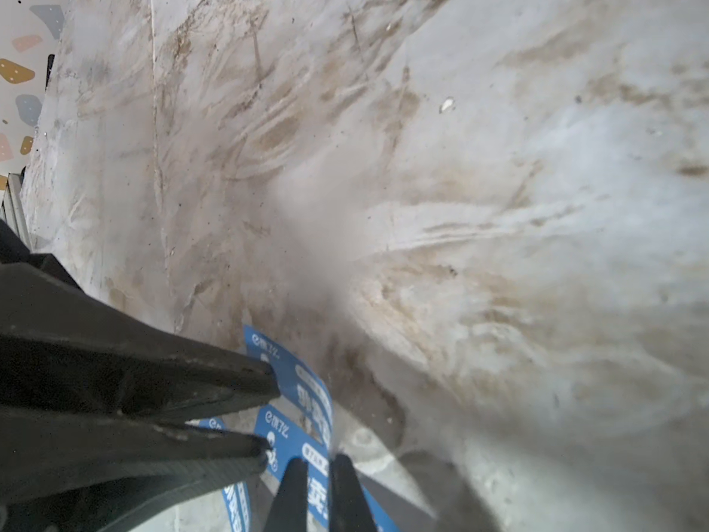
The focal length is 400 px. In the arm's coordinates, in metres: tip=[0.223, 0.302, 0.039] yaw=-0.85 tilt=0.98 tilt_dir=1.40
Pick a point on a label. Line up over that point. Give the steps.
Label: pixel (315, 407)
Spot straight below the gripper: (380, 459)
Offset right in the image ≈ -0.023 m
Offset up in the image ≈ 0.011 m
Image right, in the arm's axes = (cos(yaw), sin(yaw)) = (cos(-0.85), sin(-0.85)) = (0.660, -0.751)
Image up, in the arm's axes = (-sin(yaw), cos(yaw)) = (0.751, 0.660)
Move = offset right × image right + offset up × image up = -0.023 × (0.660, -0.751) + 0.011 × (0.751, 0.660) = (-0.007, 0.025) m
Goal = tip + move = (0.223, 0.302) + (-0.007, 0.025) = (0.216, 0.327) m
Length of the move = √((-0.007)² + 0.025²) = 0.026 m
Lined up before the move (within 0.02 m)? 0.026 ≥ 0.02, so no
